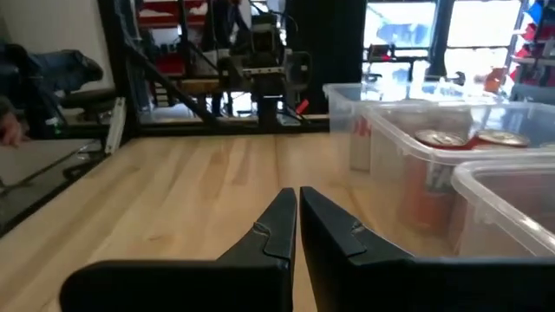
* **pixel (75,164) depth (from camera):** 595 mm
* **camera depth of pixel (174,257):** 330 mm
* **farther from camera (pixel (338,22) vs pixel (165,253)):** Pixel (338,22)
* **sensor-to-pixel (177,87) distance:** 689 mm
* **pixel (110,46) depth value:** 665 mm
